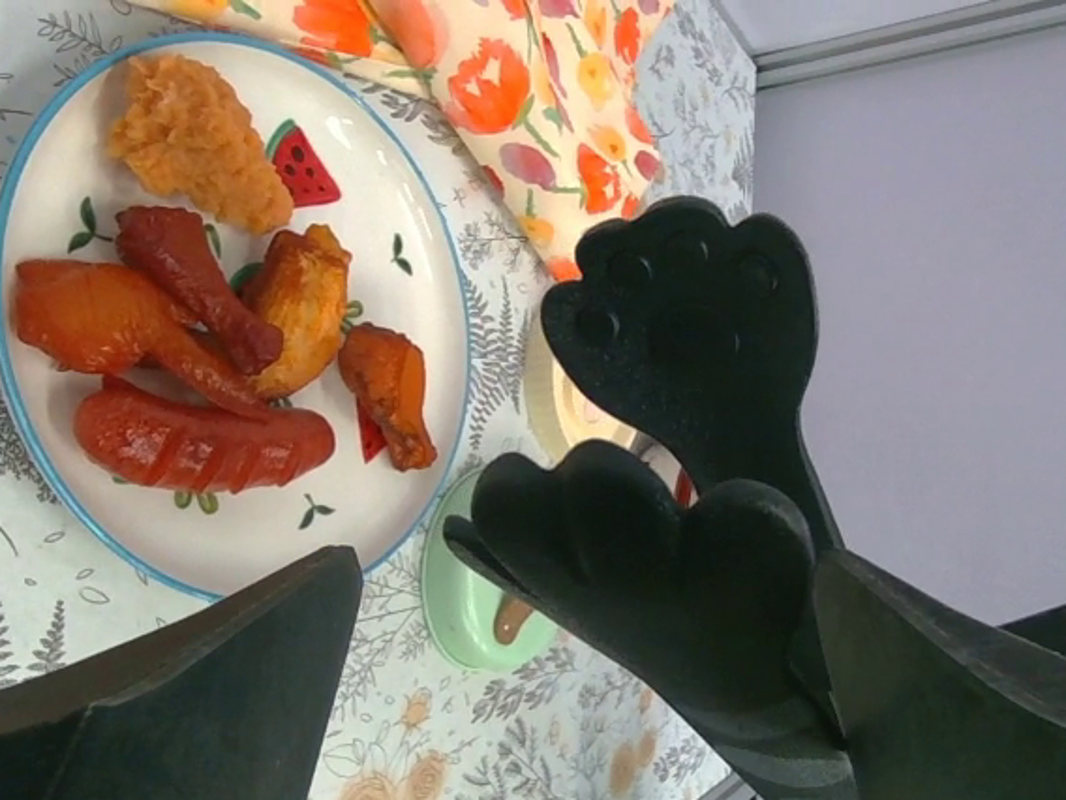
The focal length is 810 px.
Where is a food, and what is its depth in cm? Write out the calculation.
Pixel: (182, 139)
Opposite edges: (186, 196), (230, 85)
Size in pixels = √((230 − 186)² + (196 − 85)²) = 119 px
Actual size ≈ 3.8 cm
Depth = focal length × actual size / size in pixels = 810 × 3.8 / 119 = 25.9 cm
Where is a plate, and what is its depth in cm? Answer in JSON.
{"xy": [205, 543], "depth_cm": 28.3}
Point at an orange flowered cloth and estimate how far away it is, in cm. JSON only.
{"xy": [520, 64], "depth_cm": 37.8}
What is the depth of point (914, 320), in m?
0.79
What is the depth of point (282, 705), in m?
0.11
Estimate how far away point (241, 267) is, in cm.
29.6
